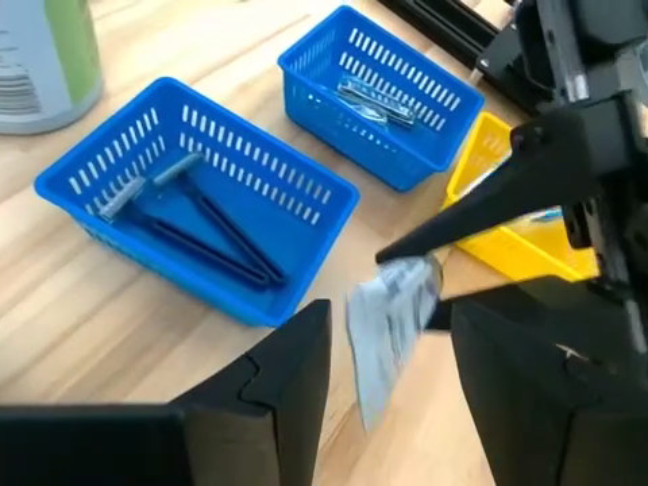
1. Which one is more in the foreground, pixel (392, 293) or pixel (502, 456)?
The nearer one is pixel (502, 456).
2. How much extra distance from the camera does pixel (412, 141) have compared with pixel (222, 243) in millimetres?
My estimate is 95 mm.
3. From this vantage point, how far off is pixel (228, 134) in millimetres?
Pixel (228, 134) sits about 302 mm away.
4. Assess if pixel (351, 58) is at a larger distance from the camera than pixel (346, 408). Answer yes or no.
Yes
